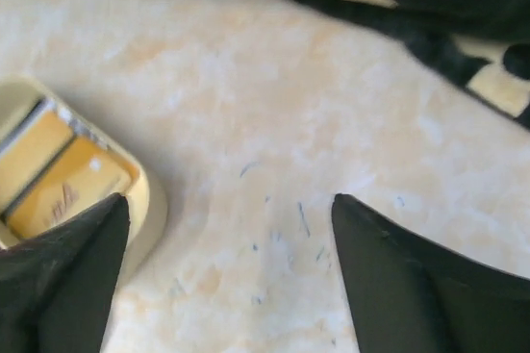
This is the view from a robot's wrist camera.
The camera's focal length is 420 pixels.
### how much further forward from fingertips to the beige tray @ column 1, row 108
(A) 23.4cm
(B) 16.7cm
B

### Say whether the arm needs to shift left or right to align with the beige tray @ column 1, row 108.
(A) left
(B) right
A

